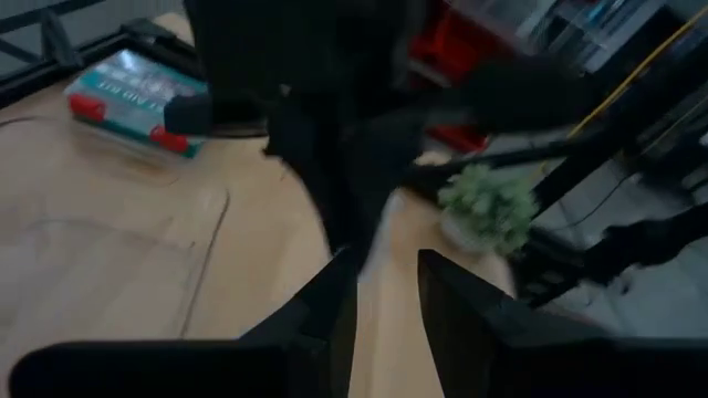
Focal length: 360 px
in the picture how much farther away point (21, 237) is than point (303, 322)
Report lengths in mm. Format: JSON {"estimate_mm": 250}
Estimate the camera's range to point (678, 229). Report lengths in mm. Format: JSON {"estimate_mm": 623}
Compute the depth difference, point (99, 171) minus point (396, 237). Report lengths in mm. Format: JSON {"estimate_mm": -165}
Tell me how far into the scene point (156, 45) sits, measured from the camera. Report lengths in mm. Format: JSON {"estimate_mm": 552}
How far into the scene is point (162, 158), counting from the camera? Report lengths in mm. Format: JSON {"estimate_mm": 437}
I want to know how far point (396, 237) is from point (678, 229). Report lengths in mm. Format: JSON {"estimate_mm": 510}
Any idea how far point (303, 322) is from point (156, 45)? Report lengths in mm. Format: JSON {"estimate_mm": 634}
